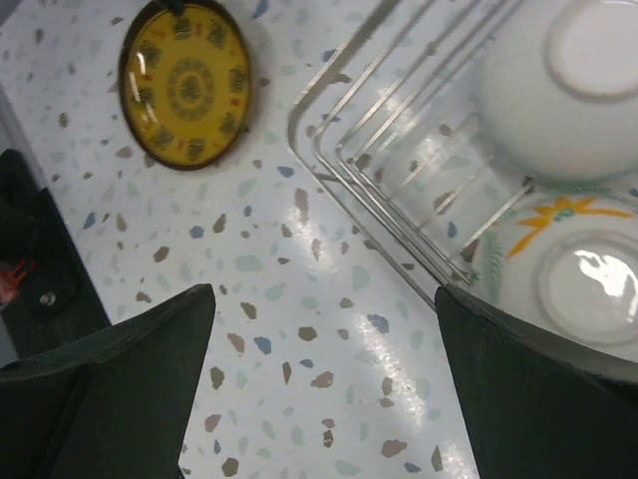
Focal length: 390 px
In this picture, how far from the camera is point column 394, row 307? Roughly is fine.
It's about 30 centimetres away.

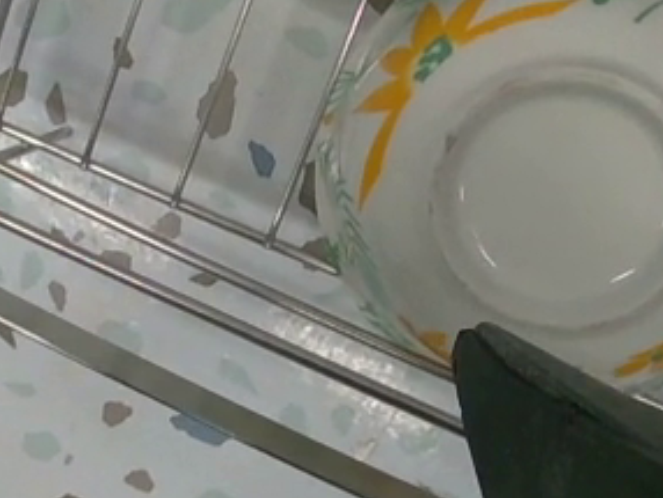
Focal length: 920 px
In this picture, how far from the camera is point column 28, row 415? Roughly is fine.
It's about 31 centimetres away.

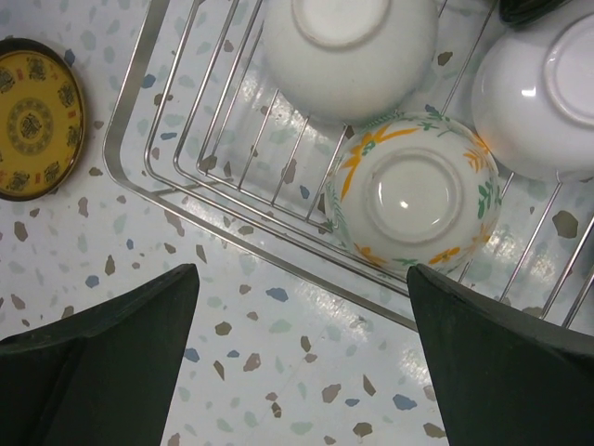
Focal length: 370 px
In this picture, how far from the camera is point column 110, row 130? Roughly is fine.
It's about 21 centimetres away.

